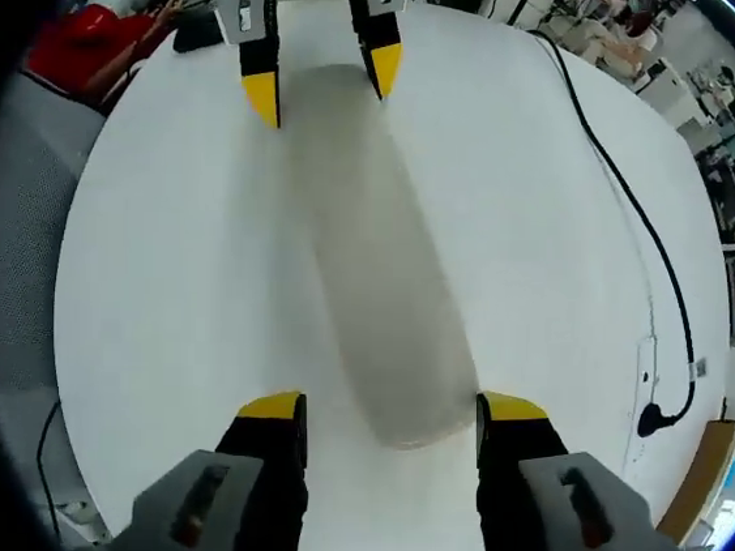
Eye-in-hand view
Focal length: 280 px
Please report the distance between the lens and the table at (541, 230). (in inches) Approximately 6.5 in.
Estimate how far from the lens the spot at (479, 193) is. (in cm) It's 16.7 cm away.
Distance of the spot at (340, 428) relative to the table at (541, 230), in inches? Around 7.2 in.
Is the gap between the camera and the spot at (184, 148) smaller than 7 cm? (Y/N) N
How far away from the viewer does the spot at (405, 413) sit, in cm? It's 13.8 cm away.
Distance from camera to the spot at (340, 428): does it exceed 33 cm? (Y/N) N
